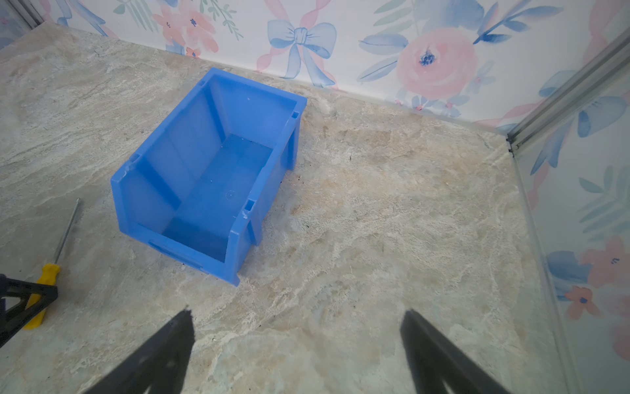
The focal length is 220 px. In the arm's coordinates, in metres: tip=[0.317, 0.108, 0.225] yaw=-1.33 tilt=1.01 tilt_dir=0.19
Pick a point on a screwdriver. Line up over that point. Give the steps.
Screwdriver: at (46, 273)
Spot straight below the gripper: (292, 334)
Offset right in the picture ≈ -0.317 m
Offset up in the picture ≈ 0.061 m
Picture right, in the arm's axes = (cos(yaw), sin(yaw)) = (cos(-1.33), sin(-1.33)) = (0.238, -0.971)
Picture up, in the arm's axes = (-sin(yaw), cos(yaw)) = (0.971, 0.238)
Move = offset right × picture right + offset up × picture up = -0.317 × (0.238, -0.971) + 0.061 × (0.971, 0.238) = (-0.016, 0.322) m
Goal = tip + move = (0.317, 0.108) + (-0.016, 0.322) = (0.301, 0.430) m
Length of the move = √((-0.016)² + 0.322²) = 0.322 m
Lined up to begin with (within 0.02 m)? 0.322 ≥ 0.02, so no
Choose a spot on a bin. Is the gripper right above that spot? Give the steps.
Bin: at (211, 170)
Spot straight below the gripper: (292, 334)
Offset right in the picture ≈ -0.145 m
Offset up in the picture ≈ 0.224 m
Picture right, in the arm's axes = (cos(yaw), sin(yaw)) = (cos(-1.33), sin(-1.33)) = (0.238, -0.971)
Picture up, in the arm's axes = (-sin(yaw), cos(yaw)) = (0.971, 0.238)
Move = offset right × picture right + offset up × picture up = -0.145 × (0.238, -0.971) + 0.224 × (0.971, 0.238) = (0.183, 0.194) m
Goal = tip + move = (0.317, 0.108) + (0.183, 0.194) = (0.500, 0.302) m
Length of the move = √(0.183² + 0.194²) = 0.267 m
Lined up (within 0.02 m)? 0.267 ≥ 0.02, so no
